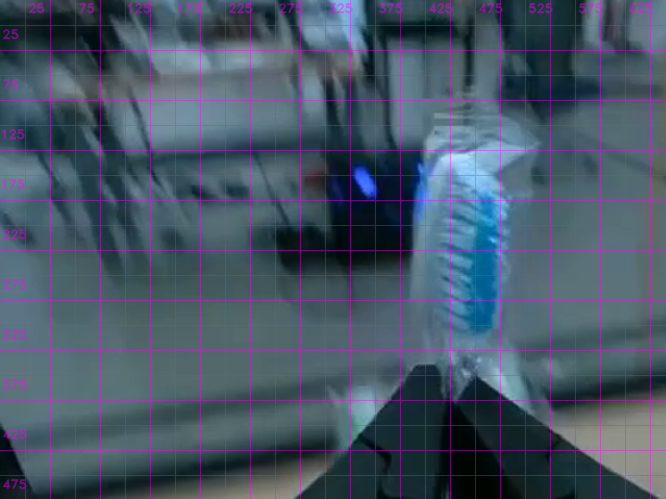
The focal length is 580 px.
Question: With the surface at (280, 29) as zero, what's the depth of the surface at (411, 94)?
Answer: About 0.44 m.

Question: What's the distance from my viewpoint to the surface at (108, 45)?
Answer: About 2.55 m.

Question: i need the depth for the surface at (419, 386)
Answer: About 0.09 m.

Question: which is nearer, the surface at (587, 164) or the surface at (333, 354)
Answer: The surface at (333, 354).

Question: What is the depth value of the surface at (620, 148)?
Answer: About 3.66 m.

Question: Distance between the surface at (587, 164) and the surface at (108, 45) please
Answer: About 2.66 m.

